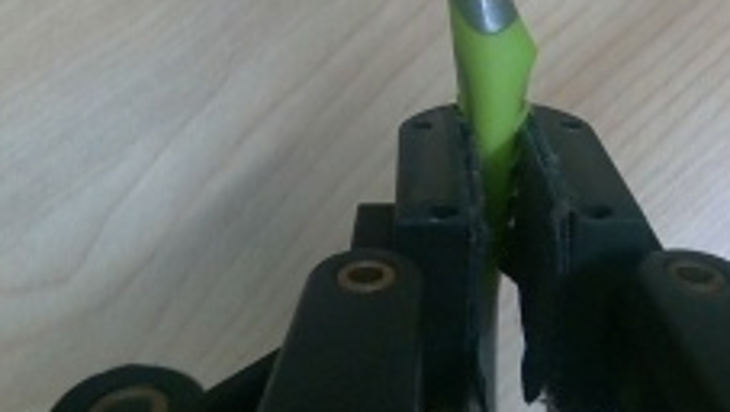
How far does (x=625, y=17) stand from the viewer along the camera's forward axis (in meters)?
0.170

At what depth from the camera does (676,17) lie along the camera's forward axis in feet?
0.555

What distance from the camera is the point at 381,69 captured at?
0.172 metres

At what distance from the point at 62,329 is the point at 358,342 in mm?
125

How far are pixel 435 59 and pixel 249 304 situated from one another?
2.91 inches

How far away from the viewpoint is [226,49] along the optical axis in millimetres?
174

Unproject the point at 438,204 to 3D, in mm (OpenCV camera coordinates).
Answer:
(9, 0, 83)

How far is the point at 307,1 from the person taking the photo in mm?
174

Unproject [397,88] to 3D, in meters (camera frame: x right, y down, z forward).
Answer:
(0.008, -0.029, 0.171)

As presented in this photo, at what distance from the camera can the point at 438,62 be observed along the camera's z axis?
0.171 m

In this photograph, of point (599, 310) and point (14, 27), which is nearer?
point (599, 310)

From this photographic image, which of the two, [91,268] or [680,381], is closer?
[680,381]

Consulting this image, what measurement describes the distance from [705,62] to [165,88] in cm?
13.5

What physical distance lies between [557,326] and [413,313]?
0.072 feet

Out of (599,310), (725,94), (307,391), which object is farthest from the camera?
(725,94)

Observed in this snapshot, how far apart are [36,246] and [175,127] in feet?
0.137

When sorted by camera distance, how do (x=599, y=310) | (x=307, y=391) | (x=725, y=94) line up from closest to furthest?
(x=307, y=391) < (x=599, y=310) < (x=725, y=94)

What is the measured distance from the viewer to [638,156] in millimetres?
166

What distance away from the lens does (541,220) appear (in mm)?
86

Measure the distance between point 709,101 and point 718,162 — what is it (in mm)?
16

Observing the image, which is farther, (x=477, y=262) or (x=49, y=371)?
(x=49, y=371)

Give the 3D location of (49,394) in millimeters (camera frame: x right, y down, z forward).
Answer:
(-70, 42, 167)

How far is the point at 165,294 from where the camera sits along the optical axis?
0.169 m
